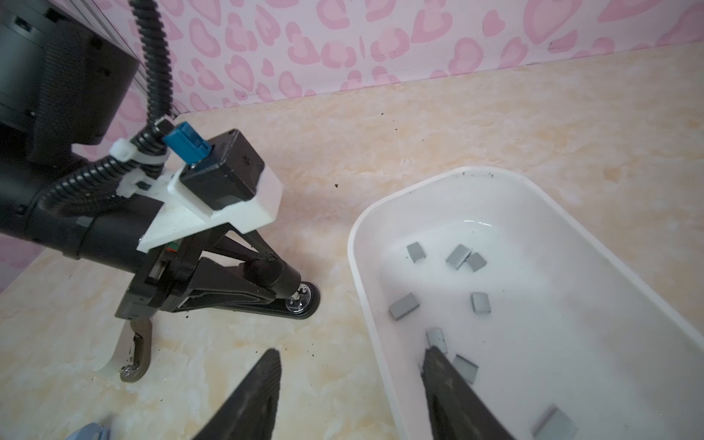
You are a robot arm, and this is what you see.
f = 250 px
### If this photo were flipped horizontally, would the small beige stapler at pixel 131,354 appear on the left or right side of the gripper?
right

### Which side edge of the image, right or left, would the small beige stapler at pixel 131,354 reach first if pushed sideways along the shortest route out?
left

